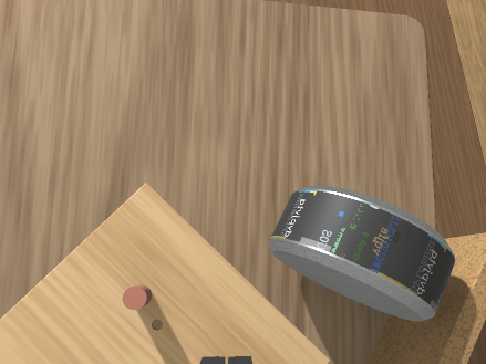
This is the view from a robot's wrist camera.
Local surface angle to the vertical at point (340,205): 53°
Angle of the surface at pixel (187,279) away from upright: 90°
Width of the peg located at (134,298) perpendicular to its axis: 1.1 cm
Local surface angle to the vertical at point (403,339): 0°
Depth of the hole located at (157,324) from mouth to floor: 0.6 cm
